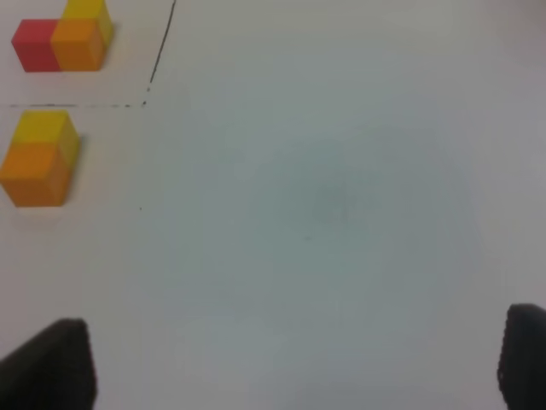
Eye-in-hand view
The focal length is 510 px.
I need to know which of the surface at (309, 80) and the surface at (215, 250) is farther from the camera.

The surface at (309, 80)

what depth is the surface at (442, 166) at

18.6 in

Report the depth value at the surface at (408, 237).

16.7 in

